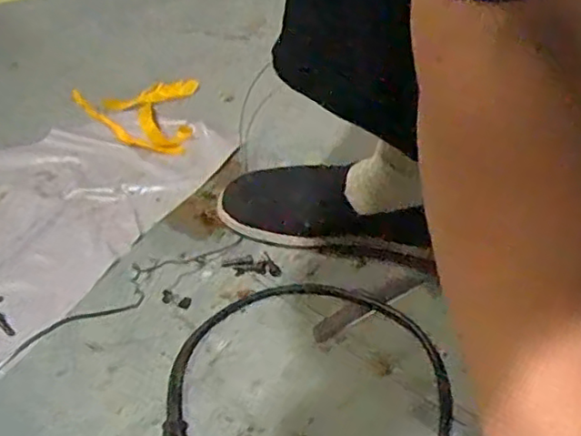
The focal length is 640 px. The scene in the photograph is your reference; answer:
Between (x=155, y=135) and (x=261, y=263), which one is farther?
(x=155, y=135)

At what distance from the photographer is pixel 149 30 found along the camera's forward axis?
4.305 ft

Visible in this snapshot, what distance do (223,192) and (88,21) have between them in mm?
706

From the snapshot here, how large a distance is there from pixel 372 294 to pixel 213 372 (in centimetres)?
15.7

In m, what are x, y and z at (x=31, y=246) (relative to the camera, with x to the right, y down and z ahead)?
(-0.259, 0.028, 0.648)

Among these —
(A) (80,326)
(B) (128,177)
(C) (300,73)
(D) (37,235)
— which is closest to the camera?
(C) (300,73)

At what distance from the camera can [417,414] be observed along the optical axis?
0.475 metres

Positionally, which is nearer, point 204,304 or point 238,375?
point 238,375

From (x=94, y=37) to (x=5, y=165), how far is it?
1.661 ft

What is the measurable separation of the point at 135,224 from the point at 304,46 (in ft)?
0.976

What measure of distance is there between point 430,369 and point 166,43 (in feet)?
3.261

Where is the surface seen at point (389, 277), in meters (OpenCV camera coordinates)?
(0.090, 0.054, 0.583)

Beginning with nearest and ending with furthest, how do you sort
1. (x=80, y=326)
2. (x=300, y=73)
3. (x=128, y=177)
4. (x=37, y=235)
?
1. (x=300, y=73)
2. (x=80, y=326)
3. (x=37, y=235)
4. (x=128, y=177)

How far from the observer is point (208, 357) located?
20.74 inches

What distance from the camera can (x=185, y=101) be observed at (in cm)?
89.5

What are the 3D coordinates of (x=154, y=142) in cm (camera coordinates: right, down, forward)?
(-17.1, -9.5, 81.0)

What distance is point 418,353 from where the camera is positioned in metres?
0.515

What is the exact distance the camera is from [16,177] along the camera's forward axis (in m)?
0.732

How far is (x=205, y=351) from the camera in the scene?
532mm

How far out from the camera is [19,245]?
65.0 cm

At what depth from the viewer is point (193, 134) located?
32.43 inches

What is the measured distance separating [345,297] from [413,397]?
0.119 metres

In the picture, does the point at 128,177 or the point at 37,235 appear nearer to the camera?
the point at 37,235
